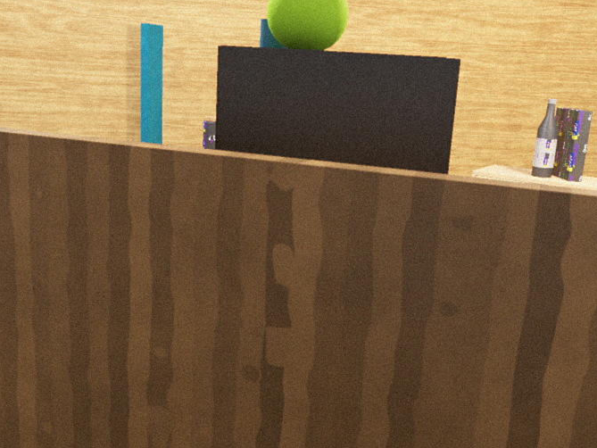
3D dist point (276, 104) to point (349, 144) = 0.074 meters
point (276, 104) distance from lens = 0.588 meters
point (206, 145) depth value = 2.479 meters
viewer distance to point (349, 144) = 0.595 meters
point (256, 78) observed depth = 0.583 meters
sensor-to-point (267, 34) distance = 0.706 meters
